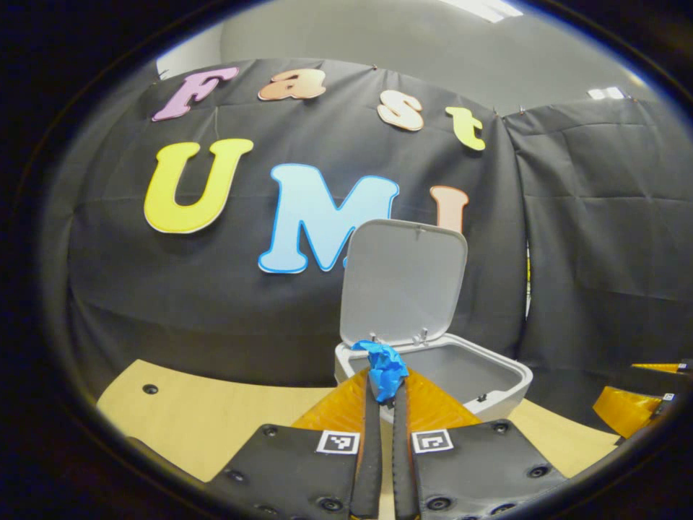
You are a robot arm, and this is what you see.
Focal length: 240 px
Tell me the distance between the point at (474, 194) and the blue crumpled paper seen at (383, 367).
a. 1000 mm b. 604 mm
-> a
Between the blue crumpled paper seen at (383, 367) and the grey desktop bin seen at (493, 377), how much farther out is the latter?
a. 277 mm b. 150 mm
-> b
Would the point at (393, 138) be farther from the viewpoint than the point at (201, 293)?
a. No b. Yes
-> b
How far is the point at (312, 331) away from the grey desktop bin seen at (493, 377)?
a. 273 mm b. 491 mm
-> b
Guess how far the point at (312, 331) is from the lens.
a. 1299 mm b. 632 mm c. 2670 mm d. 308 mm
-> b
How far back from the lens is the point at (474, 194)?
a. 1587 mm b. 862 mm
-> b
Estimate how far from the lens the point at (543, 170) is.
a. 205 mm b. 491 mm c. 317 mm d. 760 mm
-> d
